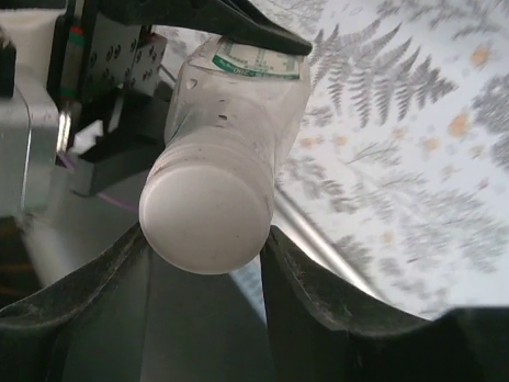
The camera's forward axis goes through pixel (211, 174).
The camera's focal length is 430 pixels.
Starting at the gripper's fingertips, how far do you go along each camera axis (x right, y down, z forward) to get to the short bottle? Answer in centimeters as x, y, z. Answer: (1.5, -5.3, 3.5)
